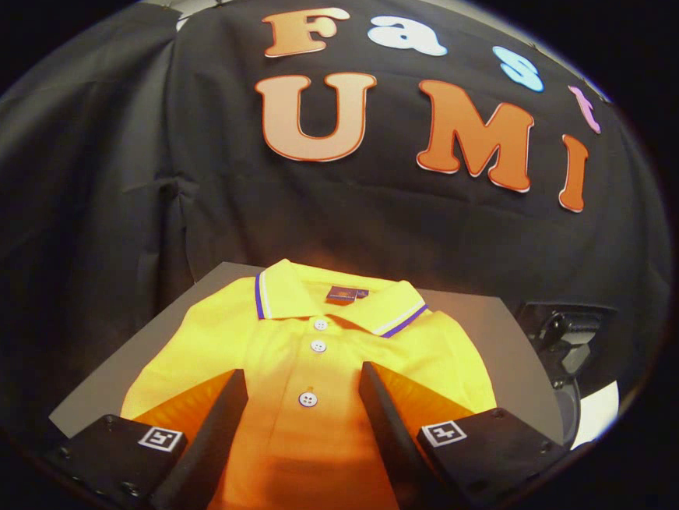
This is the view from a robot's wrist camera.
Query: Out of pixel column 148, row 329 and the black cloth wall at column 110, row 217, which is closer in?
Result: Pixel column 148, row 329.
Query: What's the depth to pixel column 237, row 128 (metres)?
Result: 0.614 m.
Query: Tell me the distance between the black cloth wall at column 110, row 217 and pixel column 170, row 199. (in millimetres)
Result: 204 mm.
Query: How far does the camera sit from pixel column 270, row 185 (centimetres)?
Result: 69.1 cm.
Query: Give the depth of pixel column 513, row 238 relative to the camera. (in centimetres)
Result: 67.4 cm.
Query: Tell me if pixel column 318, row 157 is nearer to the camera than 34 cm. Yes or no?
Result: No.
